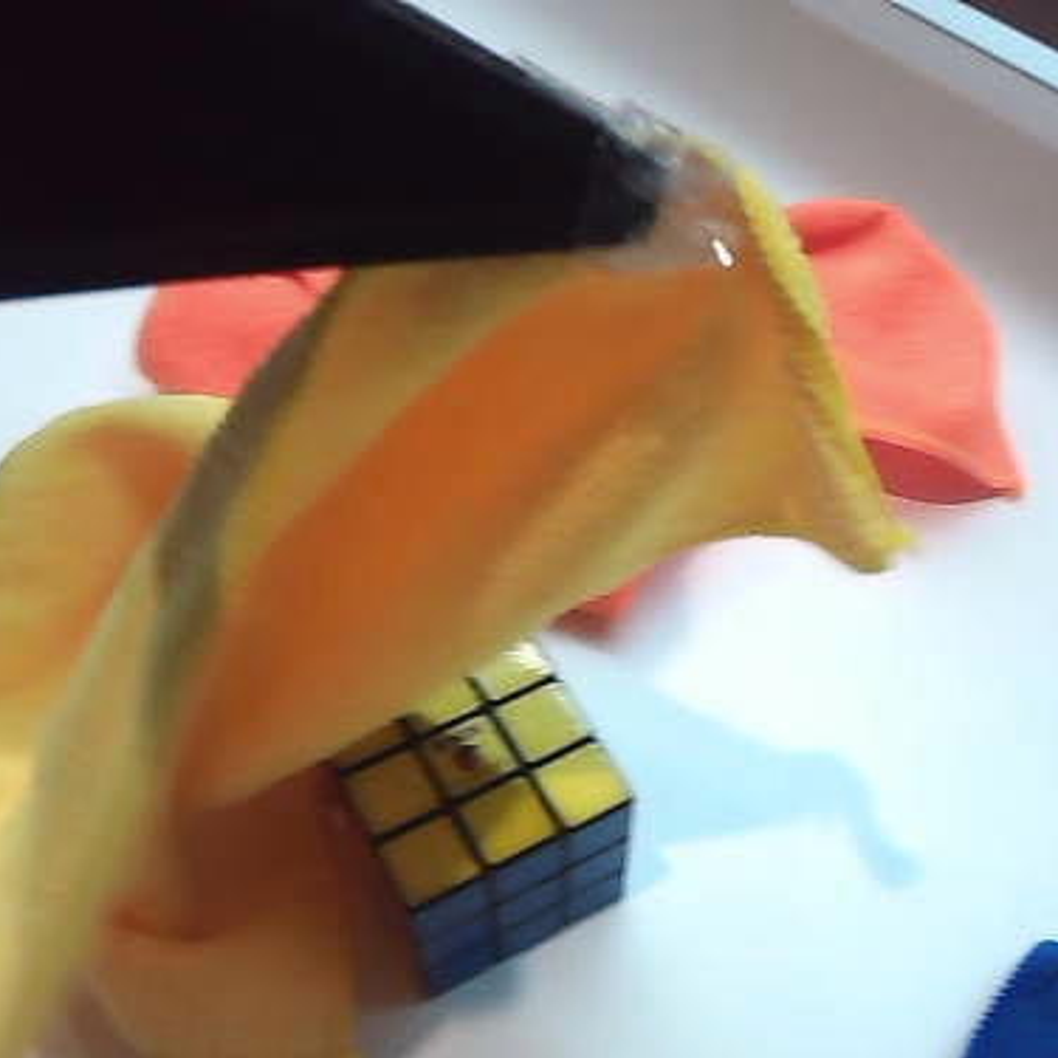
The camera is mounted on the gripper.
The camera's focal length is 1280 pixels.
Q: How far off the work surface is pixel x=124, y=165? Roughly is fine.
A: 23 centimeters.
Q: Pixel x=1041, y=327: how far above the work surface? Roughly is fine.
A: 0 centimeters.
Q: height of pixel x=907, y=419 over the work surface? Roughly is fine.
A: 3 centimeters.
